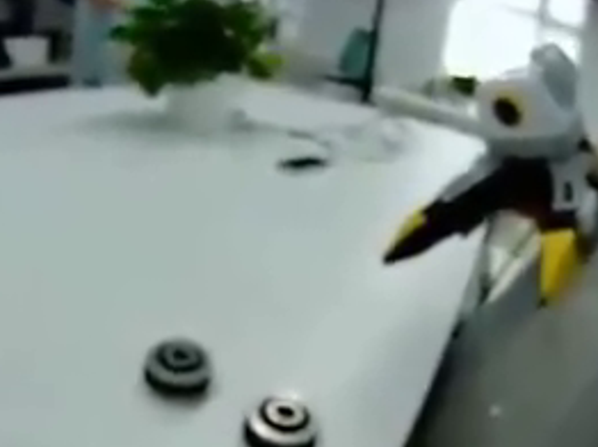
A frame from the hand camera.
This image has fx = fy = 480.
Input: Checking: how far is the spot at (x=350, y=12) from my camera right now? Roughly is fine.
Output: 191 inches
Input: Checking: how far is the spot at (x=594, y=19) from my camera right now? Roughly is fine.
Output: 160 inches
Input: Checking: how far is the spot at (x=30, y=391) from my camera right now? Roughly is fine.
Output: 10 inches
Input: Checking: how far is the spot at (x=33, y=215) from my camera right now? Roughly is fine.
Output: 18 inches
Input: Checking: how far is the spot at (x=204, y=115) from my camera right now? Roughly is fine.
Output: 38 inches
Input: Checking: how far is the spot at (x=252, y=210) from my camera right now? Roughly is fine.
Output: 23 inches
